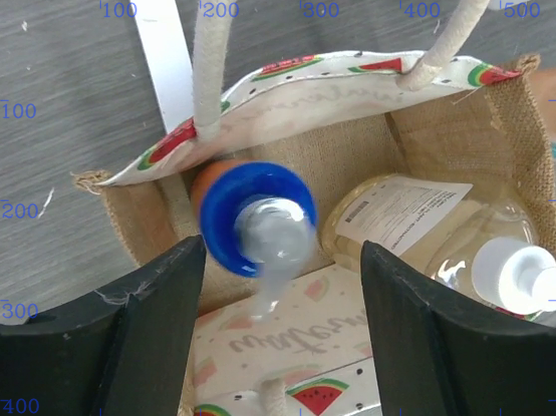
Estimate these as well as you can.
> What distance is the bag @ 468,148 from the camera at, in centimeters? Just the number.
24.4
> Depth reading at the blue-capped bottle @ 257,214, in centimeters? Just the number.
17.1
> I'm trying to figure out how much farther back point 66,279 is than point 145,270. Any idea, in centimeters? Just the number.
18.9
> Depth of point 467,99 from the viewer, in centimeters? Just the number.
22.0
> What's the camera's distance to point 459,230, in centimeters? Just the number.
18.9
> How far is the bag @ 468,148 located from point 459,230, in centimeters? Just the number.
8.0
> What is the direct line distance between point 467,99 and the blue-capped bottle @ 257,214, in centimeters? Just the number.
14.2
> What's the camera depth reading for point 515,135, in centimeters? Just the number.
20.0
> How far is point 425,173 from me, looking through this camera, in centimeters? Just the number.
31.6
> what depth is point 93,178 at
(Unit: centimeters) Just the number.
14.9
